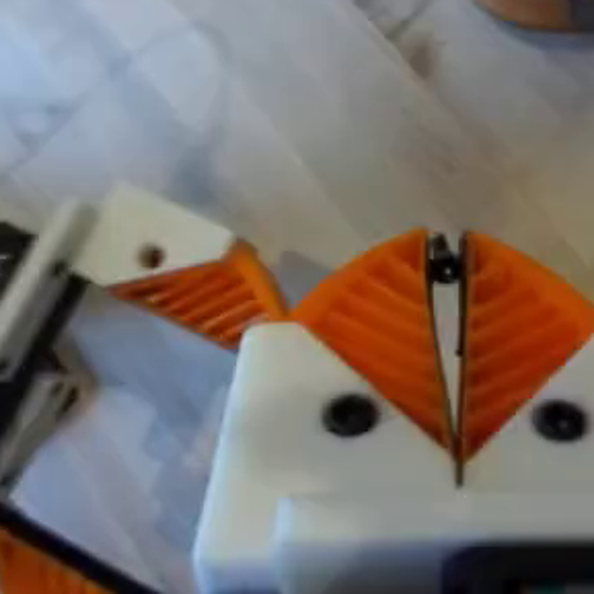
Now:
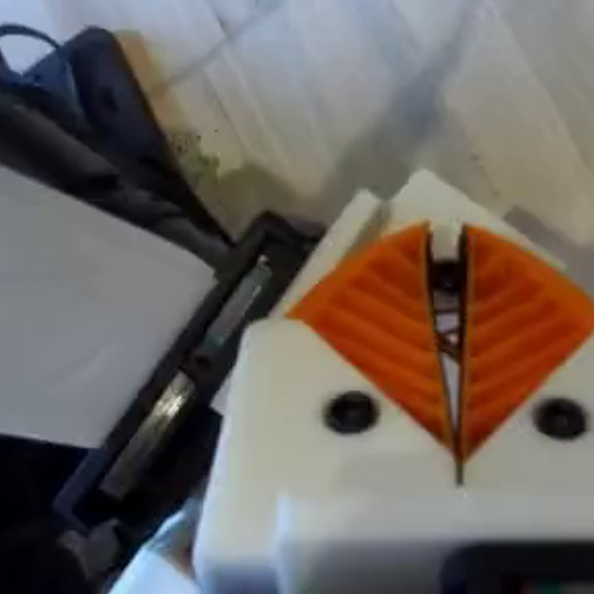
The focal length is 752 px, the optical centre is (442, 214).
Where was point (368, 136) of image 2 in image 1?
hidden
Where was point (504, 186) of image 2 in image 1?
[273, 233]
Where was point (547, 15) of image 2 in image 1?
[286, 92]
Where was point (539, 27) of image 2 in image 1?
[281, 102]
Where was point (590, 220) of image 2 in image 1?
[341, 246]
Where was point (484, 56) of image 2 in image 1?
[240, 131]
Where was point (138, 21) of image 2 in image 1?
out of view
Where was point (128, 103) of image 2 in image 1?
out of view
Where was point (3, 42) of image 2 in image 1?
out of view
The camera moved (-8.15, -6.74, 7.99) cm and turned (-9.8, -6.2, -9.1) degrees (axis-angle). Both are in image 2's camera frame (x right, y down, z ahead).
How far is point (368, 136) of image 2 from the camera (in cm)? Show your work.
Match in image 1: hidden, so can't triangulate
Depth by eye ≈ 40.0 cm
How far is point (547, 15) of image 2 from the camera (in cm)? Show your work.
Match in image 1: (286, 92)
Lens distortion: small
Without the rotation = (286, 92) rotated by (9.8, 6.2, 9.1) degrees = (396, -60)
Parallax in x = 396 − 547 = -151 px
Pixels from centre = 396 − 442 = -46 px
Depth = (focal length × move right − pixels from centre × move ahead) / parallax = (752 × (-8.15) − (-46) × 7.99) / (-151) = (-6128.8 − (-367.54)) / (-151) = -5761.26 / (-151) = 38.2 cm
